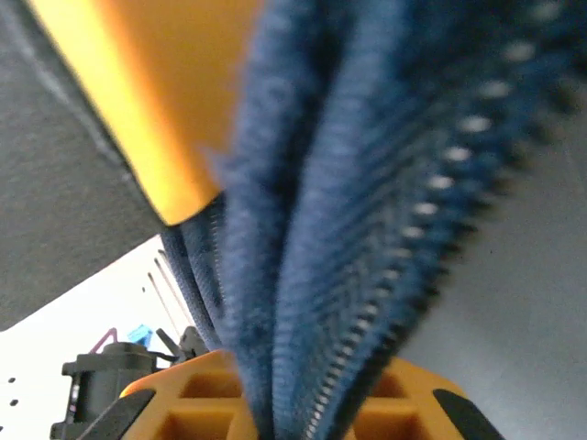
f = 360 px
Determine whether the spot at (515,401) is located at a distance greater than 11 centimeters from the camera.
Yes.

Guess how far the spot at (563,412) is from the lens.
Roughly 18.3 centimeters.

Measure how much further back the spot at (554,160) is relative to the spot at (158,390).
Roughly 10.9 centimeters.

